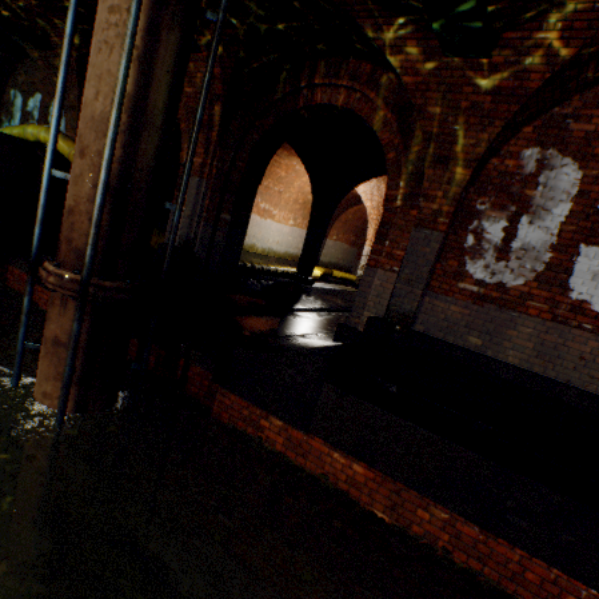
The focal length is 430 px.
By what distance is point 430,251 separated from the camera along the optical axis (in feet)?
22.2

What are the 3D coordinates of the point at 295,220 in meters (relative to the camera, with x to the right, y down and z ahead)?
(-0.28, -3.83, 21.60)

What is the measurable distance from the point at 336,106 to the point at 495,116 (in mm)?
2906

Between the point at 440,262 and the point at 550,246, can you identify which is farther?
the point at 440,262

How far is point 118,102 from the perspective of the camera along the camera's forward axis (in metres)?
4.24

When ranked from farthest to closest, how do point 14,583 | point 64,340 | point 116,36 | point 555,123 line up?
1. point 555,123
2. point 14,583
3. point 64,340
4. point 116,36

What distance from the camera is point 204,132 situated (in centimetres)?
896

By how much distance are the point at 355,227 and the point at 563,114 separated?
21119mm

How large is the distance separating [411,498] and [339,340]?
3.29 metres

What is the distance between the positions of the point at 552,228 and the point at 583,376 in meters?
2.05

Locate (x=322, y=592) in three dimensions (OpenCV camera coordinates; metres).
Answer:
(0.28, 3.75, 5.22)

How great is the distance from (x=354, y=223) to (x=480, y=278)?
20564 mm

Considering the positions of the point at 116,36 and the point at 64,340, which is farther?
the point at 64,340

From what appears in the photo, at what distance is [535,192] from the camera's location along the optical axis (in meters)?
6.31

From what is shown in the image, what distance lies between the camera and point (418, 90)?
6371 millimetres

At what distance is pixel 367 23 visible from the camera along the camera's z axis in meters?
6.06

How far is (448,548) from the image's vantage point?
452cm

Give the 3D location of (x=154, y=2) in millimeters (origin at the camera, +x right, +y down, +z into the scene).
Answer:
(-1485, -2980, 4436)

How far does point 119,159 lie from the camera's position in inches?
181

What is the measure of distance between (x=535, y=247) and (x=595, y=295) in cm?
97

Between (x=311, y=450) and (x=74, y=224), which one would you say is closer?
(x=74, y=224)

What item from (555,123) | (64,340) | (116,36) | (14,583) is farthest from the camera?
(555,123)

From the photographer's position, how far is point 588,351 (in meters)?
5.91
